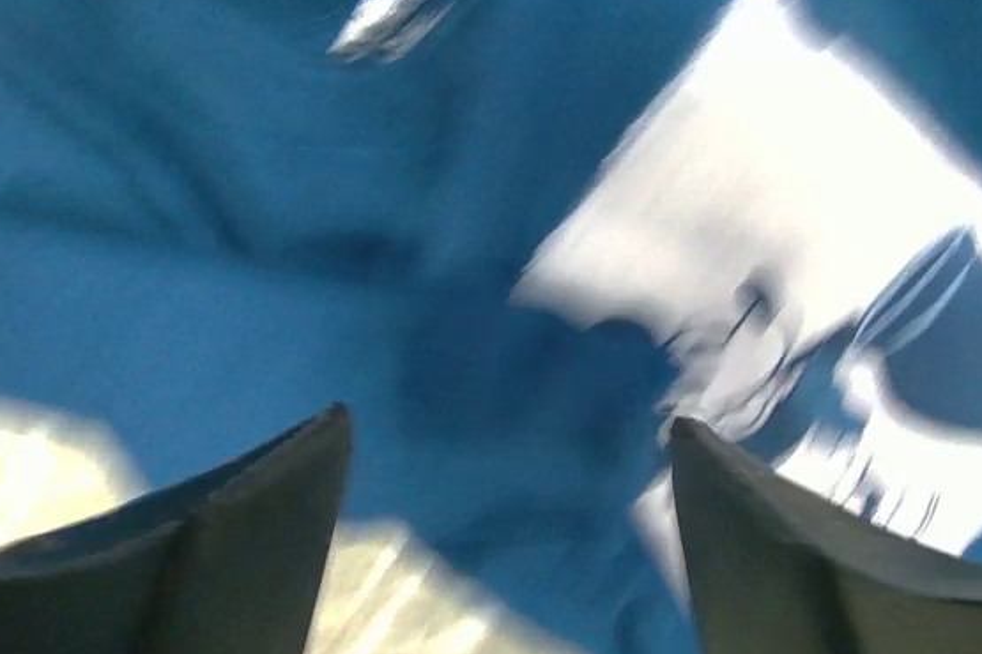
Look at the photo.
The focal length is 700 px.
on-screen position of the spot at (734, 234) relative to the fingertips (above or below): Above.
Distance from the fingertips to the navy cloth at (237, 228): 0.097 m.
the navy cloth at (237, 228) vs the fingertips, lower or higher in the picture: Higher.
